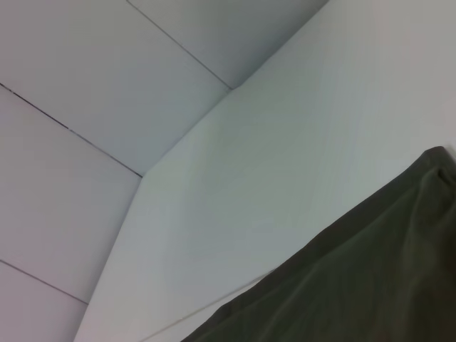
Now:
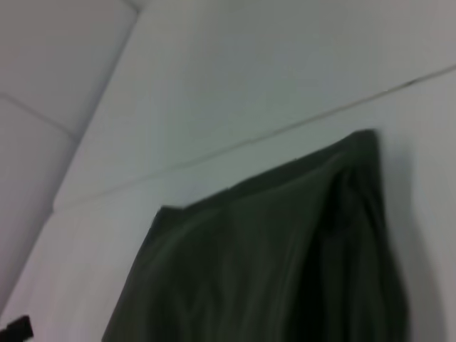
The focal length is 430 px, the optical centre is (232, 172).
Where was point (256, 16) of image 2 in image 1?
[237, 183]
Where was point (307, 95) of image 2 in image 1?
[280, 249]
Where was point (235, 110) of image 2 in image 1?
[223, 267]
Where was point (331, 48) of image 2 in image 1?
[295, 206]
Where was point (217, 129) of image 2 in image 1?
[209, 286]
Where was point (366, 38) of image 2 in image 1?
[320, 197]
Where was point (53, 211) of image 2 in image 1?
out of view
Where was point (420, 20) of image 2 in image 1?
[357, 180]
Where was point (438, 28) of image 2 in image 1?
[371, 186]
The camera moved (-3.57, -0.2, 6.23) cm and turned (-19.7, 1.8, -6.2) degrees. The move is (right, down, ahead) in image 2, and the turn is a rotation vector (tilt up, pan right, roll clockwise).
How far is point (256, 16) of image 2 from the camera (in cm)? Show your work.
In image 1: (237, 183)
Lens distortion: small
Without the rotation = (237, 183) rotated by (19.7, -1.8, 6.2) degrees = (230, 30)
Shift in x = 230 − 256 = -26 px
Pixels from centre = 230 − 232 = -2 px
Depth = (focal length × move right − pixels from centre × move ahead) ÷ shift = (430 × (-3.57) − (-2) × 6.23) ÷ (-26) = (-1535.1 − (-12.46)) ÷ (-26) = -1522.64 ÷ (-26) = 58.6 cm
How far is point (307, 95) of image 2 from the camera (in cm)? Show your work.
In image 1: (280, 249)
Lens distortion: small
Without the rotation = (280, 249) rotated by (19.7, -1.8, 6.2) degrees = (266, 104)
Shift in x = 266 − 307 = -41 px
Pixels from centre = 266 − 232 = 34 px
Depth = (focal length × move right − pixels from centre × move ahead) ÷ shift = (430 × (-3.57) − 34 × 6.23) ÷ (-41) = (-1535.1 − 211.82) ÷ (-41) = -1746.92 ÷ (-41) = 42.6 cm
